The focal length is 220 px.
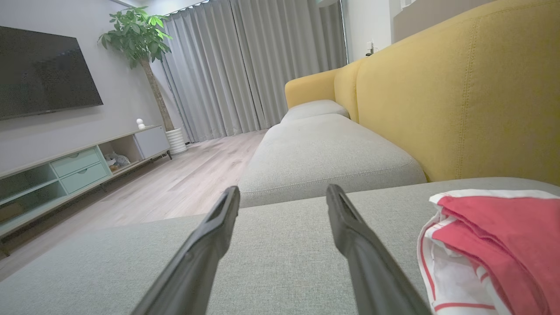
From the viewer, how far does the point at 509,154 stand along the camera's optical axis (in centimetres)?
45.4

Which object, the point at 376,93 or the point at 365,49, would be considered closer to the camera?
the point at 376,93

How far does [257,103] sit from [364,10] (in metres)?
2.038

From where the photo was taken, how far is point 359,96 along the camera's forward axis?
4.633 feet

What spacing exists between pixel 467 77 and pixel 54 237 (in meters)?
2.275

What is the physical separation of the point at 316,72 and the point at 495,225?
3607mm

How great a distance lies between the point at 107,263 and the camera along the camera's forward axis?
357mm

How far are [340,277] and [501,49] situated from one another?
529 millimetres

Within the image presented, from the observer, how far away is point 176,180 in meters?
2.051

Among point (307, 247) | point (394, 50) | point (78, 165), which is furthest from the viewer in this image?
point (78, 165)

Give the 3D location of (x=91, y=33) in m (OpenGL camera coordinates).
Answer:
(-2.162, 1.622, -2.351)

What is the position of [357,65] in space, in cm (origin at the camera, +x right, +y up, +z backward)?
(52.5, 74.4, -146.0)

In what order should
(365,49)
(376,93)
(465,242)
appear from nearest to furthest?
1. (465,242)
2. (376,93)
3. (365,49)

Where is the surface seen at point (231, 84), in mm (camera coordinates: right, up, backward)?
(-806, 1500, -3553)

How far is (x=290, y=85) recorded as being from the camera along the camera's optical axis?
9.174 feet

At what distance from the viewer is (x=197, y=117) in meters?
3.822

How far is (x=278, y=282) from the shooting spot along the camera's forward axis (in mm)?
243

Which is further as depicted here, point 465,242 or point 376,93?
point 376,93

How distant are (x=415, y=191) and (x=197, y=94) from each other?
12.958 ft

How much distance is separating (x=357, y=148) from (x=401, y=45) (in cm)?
43.0

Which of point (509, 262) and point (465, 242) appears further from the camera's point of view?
point (465, 242)

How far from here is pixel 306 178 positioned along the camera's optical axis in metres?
0.611

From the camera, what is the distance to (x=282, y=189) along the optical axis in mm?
610
